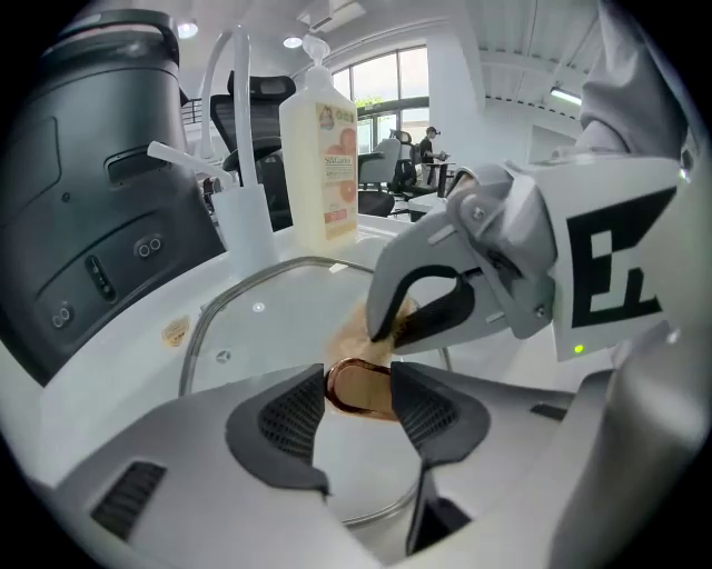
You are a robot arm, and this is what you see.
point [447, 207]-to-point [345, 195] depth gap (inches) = 6.1
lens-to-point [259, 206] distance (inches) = 5.8
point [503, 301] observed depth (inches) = 3.1
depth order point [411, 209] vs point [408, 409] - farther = point [411, 209]
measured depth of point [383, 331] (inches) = 5.3
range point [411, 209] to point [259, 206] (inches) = 24.4
